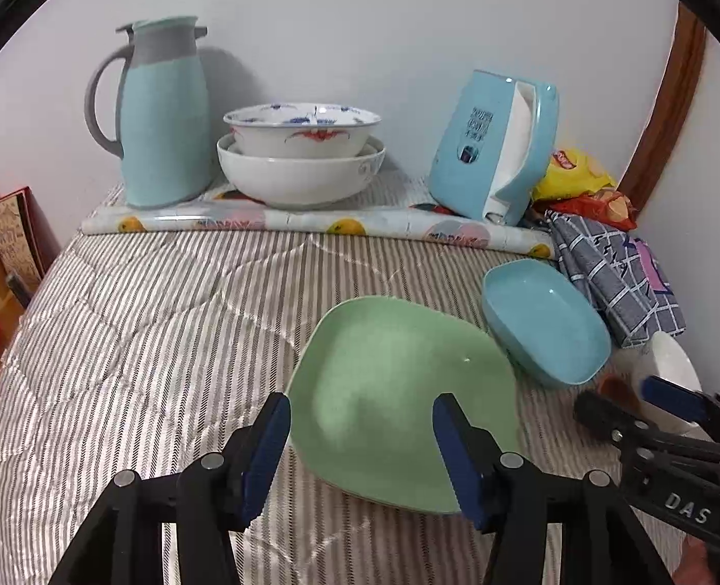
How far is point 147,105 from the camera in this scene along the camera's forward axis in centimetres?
23.8

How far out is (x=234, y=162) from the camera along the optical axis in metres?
0.272

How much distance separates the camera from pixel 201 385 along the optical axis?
7.68 inches

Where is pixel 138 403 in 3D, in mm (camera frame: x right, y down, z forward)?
(-159, 75, 174)

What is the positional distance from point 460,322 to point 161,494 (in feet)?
0.689

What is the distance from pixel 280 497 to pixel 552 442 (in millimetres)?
209

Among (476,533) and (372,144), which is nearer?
(476,533)

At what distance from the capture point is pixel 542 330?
0.897 feet

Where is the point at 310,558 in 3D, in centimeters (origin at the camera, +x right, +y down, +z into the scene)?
(-2.9, 14.9, 13.0)

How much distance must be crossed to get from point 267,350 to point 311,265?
100 mm

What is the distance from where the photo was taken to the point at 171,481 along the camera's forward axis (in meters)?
0.064

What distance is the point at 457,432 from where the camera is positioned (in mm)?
86

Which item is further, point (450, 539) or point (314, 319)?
point (314, 319)

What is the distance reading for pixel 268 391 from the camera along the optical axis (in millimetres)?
201

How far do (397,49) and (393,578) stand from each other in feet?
1.817

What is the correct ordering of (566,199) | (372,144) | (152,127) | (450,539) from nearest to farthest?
(450,539), (152,127), (372,144), (566,199)

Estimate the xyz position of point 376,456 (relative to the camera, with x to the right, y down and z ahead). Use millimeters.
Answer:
(10, 98, 171)

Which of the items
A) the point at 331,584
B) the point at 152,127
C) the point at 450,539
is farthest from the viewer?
the point at 152,127

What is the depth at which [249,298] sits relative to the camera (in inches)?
10.04

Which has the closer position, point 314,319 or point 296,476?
point 296,476

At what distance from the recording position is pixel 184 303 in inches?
9.46

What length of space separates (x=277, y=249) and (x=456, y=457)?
0.262 m

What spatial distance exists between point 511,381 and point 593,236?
28.9cm
